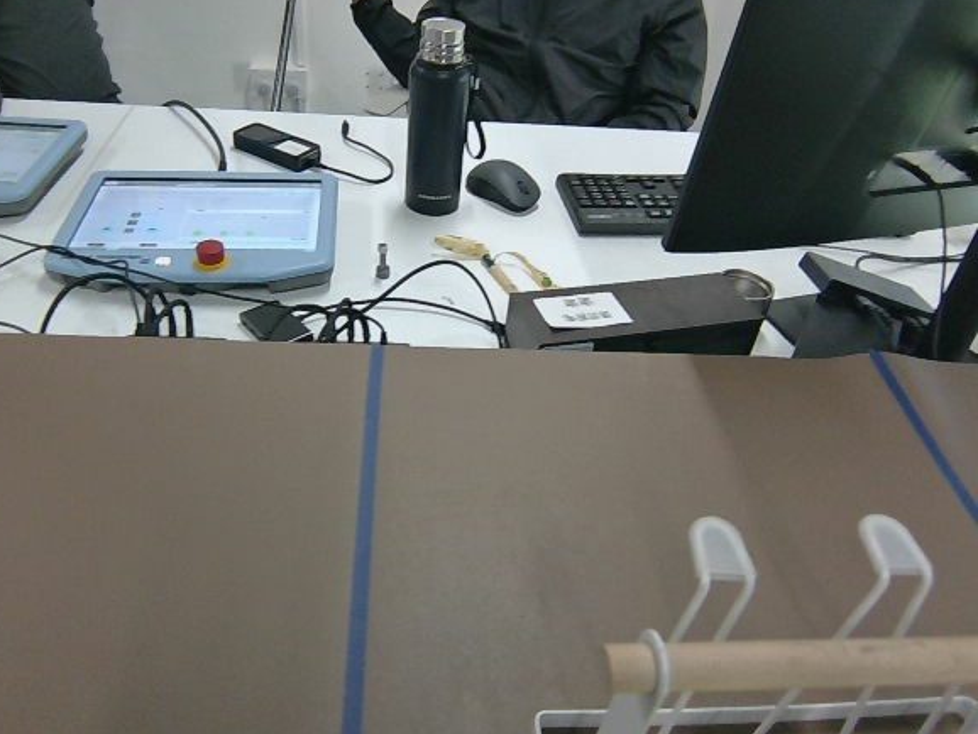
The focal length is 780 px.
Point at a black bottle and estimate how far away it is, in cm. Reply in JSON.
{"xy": [442, 70], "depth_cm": 87.4}
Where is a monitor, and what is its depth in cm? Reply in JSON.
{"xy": [845, 110], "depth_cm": 62.0}
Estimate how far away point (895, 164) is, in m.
0.68
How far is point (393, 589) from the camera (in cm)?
43.7
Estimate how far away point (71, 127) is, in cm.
102.8
